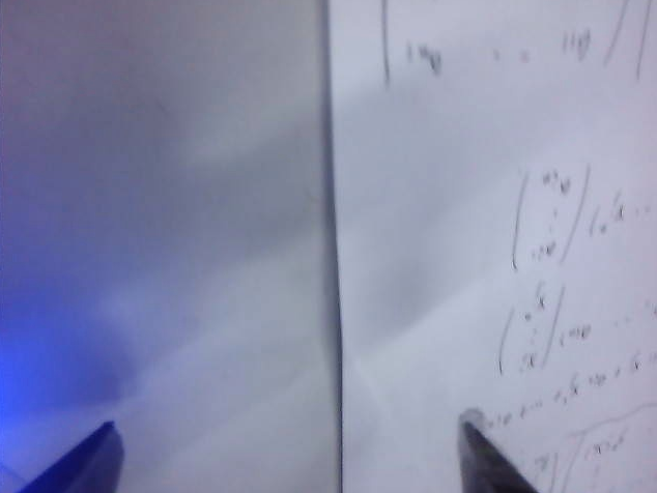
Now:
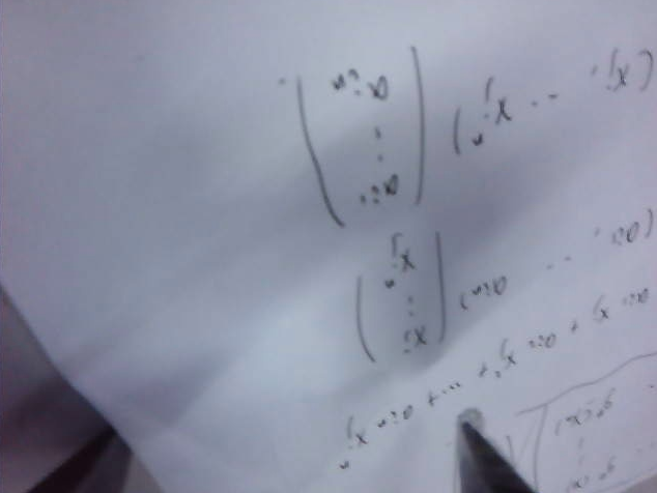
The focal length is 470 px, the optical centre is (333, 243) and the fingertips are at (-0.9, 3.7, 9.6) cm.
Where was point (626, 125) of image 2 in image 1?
out of view
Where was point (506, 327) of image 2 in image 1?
[579, 364]
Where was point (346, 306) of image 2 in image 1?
[499, 327]
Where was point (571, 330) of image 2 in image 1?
[615, 375]
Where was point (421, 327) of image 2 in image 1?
[534, 354]
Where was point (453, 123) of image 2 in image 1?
[593, 215]
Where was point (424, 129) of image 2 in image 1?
[578, 216]
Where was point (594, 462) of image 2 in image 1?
[601, 488]
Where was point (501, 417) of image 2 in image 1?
[556, 437]
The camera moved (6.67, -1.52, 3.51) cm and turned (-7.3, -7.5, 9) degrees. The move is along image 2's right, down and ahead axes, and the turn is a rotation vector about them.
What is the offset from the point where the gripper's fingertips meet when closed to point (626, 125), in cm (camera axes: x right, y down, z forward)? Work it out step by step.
Match in image 1: out of view, so can't triangulate
Depth by eye ≈ 10.1 cm
Right of the camera = (x − centre x) × depth / focal length = (626 − 333) × 10.1 / 470 = 6.3 cm
Down from the camera = (y − centre y) × depth / focal length = (125 − 243) × 10.1 / 470 = -2.5 cm
From the fingertips = (right, down, depth) − fingertips = (6.3, -2.5, 10.1) − (-0.9, 3.7, 9.6) = (7.2, -6.2, 0.5) cm
Between the fingers? no
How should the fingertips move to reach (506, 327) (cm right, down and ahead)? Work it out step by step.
Match in image 1: (579, 364)
Lens distortion: small
With the camera's turn undone = (579, 364) rotated by (7.3, 7.5, -9) degrees = (670, 262)
Shift in x = 670 − 506 = 164 px
Pixels from centre = 670 − 333 = 337 px
Depth = (focal length × move right − pixels from centre × move ahead) / shift = (470 × 6.67 − 337 × 3.51) / 164 = (3134.9 − 1182.87) / 164 = 1952.03 / 164 = 11.9 cm
Right of the camera = (x − centre x) × depth / focal length = (506 − 333) × 11.9 / 470 = 4.4 cm
Down from the camera = (y − centre y) × depth / focal length = (327 − 243) × 11.9 / 470 = 2.1 cm
From the fingertips = (right, down, depth) − fingertips = (4.4, 2.1, 11.9) − (-0.9, 3.7, 9.6) = (5.3, -1.6, 2.3) cm
Between the fingers? no
